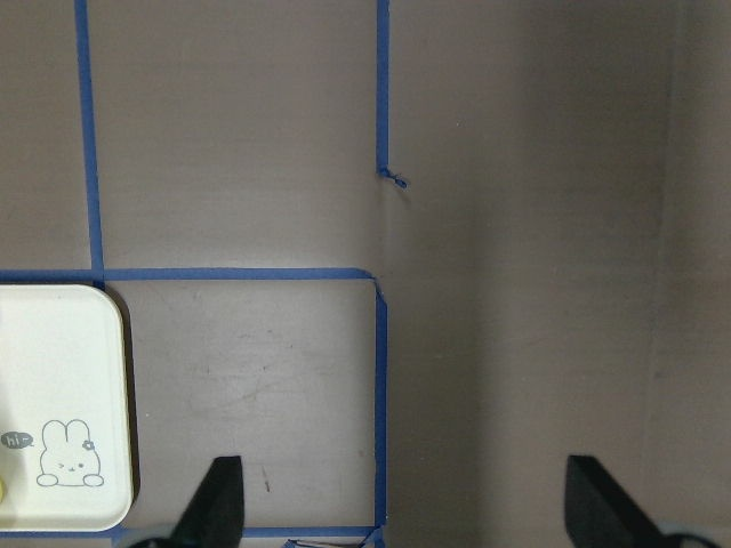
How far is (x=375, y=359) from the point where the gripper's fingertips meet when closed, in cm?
30.3

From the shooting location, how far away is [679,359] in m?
0.470

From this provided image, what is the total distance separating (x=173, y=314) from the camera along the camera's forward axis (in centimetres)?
45.4

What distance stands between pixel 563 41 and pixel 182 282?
1.231ft

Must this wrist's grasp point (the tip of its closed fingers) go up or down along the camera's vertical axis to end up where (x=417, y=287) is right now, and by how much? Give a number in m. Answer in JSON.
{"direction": "up", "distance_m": 0.047}

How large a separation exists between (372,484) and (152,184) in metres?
0.325

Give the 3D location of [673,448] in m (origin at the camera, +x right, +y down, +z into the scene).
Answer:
(0.277, 0.160, 0.481)

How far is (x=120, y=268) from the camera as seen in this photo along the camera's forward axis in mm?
448

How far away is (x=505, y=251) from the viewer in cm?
45.3

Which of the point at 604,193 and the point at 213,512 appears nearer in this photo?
the point at 213,512

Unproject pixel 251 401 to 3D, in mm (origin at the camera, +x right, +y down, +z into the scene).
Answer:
(-104, 113, 465)

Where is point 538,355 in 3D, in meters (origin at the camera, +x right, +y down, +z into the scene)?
(0.148, 0.073, 0.466)

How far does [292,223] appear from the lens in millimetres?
445

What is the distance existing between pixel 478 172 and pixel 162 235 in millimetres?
270

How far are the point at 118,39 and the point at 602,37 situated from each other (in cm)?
39.3

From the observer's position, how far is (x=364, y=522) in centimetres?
48.3

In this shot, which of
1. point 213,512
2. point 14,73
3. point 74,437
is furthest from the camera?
point 74,437

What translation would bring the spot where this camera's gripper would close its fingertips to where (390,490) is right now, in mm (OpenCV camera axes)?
(6, 139, 319)

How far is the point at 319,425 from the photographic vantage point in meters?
0.470

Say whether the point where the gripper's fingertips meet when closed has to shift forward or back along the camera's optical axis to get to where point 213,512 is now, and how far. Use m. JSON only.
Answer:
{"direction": "back", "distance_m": 0.045}

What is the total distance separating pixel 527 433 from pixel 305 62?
373 millimetres

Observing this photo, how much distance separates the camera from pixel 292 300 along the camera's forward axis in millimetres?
454

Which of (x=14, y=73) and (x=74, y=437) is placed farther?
(x=74, y=437)

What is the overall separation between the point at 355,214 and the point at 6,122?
0.969 feet

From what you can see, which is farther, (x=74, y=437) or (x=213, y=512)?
(x=74, y=437)

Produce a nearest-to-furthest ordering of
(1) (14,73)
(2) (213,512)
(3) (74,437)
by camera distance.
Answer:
(2) (213,512) < (1) (14,73) < (3) (74,437)

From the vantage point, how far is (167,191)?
1.443 feet
